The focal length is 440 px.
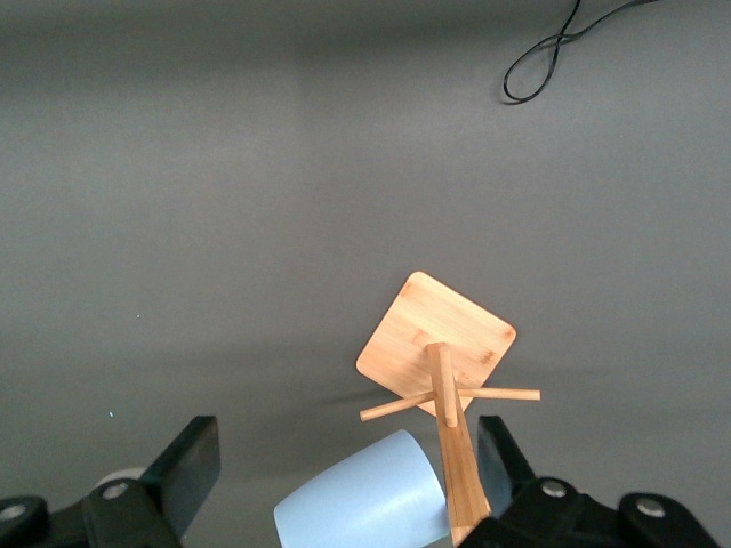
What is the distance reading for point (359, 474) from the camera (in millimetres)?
301

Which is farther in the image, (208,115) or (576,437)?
(576,437)

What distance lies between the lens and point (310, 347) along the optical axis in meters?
0.612

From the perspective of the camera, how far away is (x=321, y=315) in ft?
1.979

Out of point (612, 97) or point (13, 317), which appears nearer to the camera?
point (612, 97)

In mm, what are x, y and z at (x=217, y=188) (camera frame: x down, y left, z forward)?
(-115, 200, 583)

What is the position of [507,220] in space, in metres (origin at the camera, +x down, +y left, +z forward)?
(-0.070, -0.178, 0.566)

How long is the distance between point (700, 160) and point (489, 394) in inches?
15.75

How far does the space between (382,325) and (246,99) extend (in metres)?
0.341

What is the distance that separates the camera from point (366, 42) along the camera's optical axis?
1.775 ft

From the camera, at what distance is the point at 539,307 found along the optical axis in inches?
22.91

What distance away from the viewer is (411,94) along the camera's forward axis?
547mm

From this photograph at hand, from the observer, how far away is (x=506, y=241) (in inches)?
22.45

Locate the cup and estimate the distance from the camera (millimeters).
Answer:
[366, 502], 287 millimeters

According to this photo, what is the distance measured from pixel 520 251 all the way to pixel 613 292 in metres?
0.135

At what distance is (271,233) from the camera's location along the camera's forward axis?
0.589m

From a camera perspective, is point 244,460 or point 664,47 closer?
point 664,47

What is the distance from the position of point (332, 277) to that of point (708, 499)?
60.8 cm

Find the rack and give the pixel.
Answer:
[440, 325]
